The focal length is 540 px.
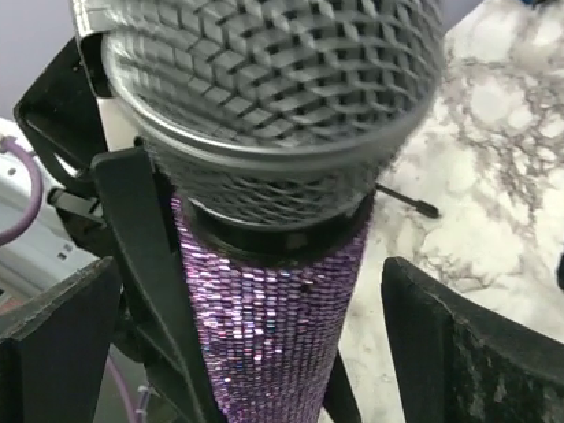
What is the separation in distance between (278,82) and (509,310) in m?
0.390

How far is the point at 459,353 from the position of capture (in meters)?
0.089

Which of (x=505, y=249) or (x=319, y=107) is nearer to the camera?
(x=319, y=107)

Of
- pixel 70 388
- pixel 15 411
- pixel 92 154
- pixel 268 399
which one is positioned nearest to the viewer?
pixel 15 411

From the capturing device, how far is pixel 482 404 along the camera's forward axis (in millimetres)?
80

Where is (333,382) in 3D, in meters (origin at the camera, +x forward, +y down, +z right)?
(0.183, 0.058, 0.017)

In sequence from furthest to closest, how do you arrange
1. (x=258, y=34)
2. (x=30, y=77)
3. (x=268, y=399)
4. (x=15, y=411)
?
(x=30, y=77)
(x=268, y=399)
(x=15, y=411)
(x=258, y=34)

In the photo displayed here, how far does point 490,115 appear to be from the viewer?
559 mm

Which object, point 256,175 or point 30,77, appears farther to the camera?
point 30,77

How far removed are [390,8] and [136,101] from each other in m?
0.037

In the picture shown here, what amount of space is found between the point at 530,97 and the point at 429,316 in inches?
19.81

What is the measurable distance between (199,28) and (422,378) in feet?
0.270

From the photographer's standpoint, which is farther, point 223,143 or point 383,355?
point 383,355

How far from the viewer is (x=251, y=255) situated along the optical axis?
0.105m

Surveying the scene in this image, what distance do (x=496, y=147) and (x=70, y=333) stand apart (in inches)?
19.41

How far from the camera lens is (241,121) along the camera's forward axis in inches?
2.73

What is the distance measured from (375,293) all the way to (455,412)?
0.424 metres

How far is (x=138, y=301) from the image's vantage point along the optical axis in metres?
0.216

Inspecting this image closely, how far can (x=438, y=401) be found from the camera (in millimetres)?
99

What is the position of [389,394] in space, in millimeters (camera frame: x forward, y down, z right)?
(429, 145, 85)

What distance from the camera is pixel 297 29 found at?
6.2 centimetres

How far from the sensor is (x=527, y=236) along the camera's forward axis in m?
0.435

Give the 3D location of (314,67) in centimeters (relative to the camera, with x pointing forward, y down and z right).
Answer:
(6.4, -1.7, 0.4)
